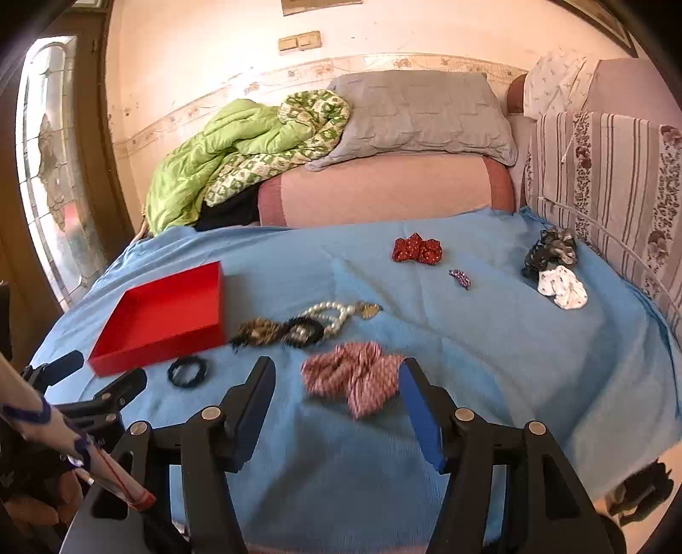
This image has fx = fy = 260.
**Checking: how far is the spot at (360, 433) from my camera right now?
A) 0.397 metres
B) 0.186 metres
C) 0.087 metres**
B)

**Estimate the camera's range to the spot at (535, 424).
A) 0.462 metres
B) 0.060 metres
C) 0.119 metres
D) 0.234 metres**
B)

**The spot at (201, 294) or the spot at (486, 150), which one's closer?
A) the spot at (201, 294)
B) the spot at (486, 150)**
A)

